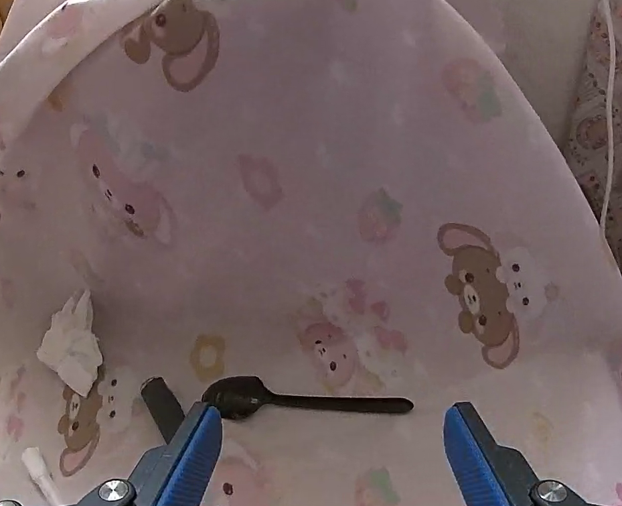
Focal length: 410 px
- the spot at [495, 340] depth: 23 centimetres
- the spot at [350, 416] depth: 20 centimetres
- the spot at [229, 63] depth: 16 centimetres
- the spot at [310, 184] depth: 20 centimetres
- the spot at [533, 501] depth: 6 centimetres
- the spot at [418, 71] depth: 18 centimetres
